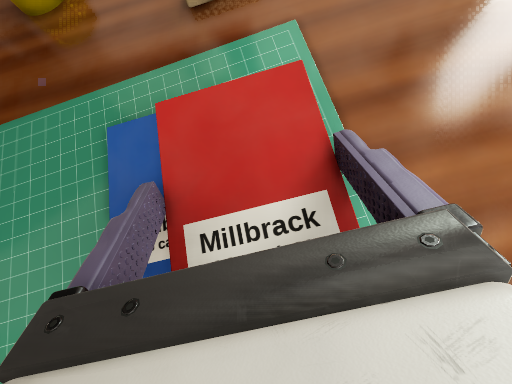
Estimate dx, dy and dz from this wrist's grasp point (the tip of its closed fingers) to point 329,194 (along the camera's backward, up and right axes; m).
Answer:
(0.011, -0.013, 0.047)

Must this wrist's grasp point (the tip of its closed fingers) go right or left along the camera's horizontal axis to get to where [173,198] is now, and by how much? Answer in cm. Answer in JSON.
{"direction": "left", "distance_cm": 4.4}

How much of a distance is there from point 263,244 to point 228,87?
107 mm

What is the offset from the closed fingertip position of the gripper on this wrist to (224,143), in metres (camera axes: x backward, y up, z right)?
(-0.010, 0.019, -0.013)

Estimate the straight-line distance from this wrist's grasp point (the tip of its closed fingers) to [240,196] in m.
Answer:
0.01

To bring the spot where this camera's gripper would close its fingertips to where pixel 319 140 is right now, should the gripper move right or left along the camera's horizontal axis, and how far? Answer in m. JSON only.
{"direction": "right", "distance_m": 0.044}

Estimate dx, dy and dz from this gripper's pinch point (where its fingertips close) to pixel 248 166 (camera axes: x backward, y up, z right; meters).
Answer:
(-0.002, 0.003, 0.002)

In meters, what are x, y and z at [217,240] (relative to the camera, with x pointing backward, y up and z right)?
(-0.144, -0.027, -0.021)

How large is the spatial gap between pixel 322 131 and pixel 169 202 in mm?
101

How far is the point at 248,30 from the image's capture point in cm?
25.8

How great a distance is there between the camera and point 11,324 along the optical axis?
20.5cm

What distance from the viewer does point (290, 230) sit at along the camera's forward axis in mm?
139

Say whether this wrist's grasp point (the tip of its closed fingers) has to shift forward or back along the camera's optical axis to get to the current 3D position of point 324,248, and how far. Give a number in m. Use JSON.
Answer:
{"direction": "back", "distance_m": 0.090}

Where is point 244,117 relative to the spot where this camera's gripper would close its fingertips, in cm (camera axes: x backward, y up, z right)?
(-1.3, 3.6, -0.1)

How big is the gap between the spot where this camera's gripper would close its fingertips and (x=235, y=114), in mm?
41

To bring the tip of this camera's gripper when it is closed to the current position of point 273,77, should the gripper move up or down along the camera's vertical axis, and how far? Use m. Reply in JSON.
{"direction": "up", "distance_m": 0.063}

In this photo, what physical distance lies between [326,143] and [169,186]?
3.85 inches

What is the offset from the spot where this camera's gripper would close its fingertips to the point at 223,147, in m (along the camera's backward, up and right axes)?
(-0.009, 0.016, -0.014)

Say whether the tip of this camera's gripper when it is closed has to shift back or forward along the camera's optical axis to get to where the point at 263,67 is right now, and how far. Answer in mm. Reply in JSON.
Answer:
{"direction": "forward", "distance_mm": 86}

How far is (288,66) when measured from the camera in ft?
0.56
